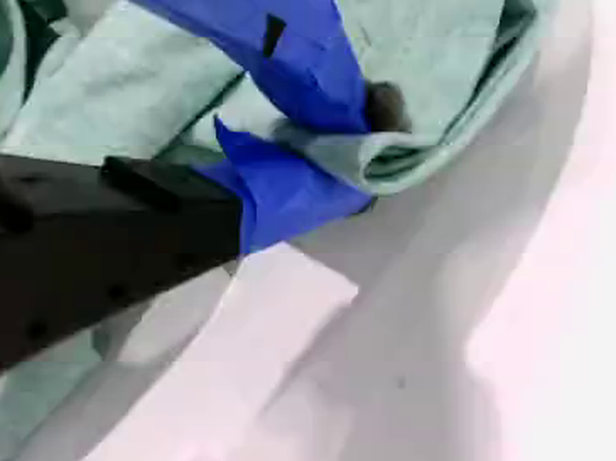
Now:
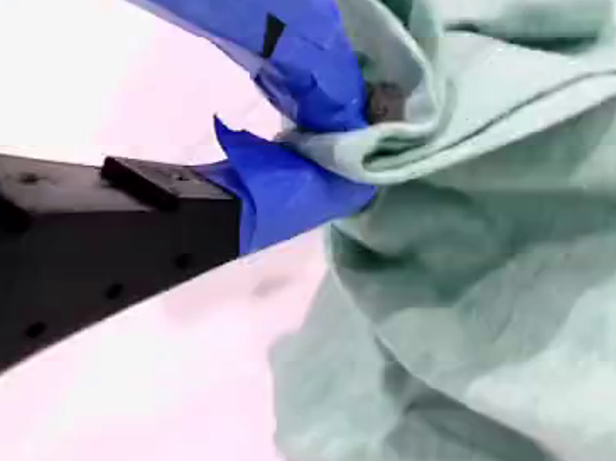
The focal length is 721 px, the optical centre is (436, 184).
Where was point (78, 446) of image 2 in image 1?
out of view
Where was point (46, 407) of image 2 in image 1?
out of view
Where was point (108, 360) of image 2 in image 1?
out of view
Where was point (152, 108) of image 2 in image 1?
out of view
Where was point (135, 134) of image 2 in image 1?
out of view
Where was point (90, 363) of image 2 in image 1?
out of view
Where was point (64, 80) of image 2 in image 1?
out of view
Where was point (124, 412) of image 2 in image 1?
out of view
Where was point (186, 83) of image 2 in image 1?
out of view
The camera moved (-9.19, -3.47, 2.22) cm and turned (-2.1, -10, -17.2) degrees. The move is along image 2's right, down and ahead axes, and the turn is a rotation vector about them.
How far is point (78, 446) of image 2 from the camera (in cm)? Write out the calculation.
In image 1: out of view, so can't triangulate
Estimated depth ≈ 22.8 cm
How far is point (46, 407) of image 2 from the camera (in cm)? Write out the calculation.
In image 1: out of view, so can't triangulate
Estimated depth ≈ 24.2 cm
